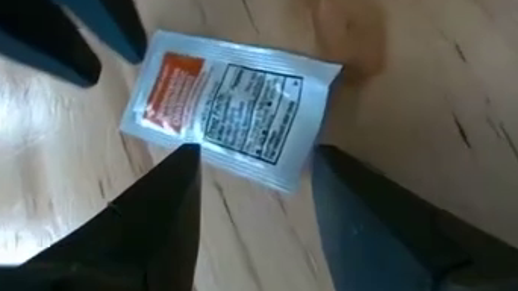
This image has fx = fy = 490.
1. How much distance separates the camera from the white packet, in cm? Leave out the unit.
10.7
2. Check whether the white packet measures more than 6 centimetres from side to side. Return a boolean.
false
